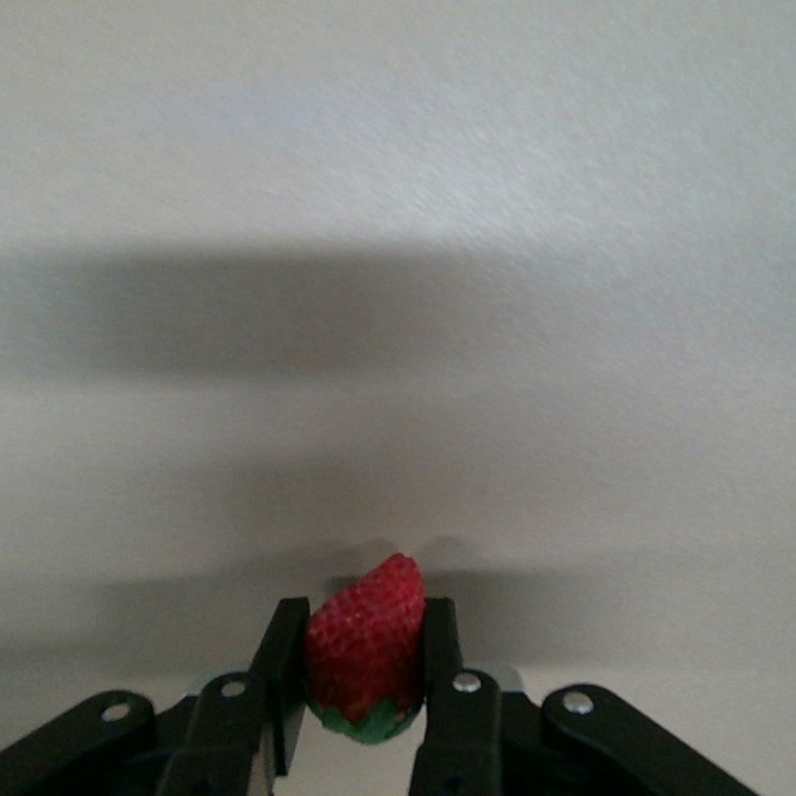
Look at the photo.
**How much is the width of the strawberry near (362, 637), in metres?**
0.024 metres

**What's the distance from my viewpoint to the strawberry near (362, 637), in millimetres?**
131 millimetres

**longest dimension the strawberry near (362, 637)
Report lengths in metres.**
0.034 metres

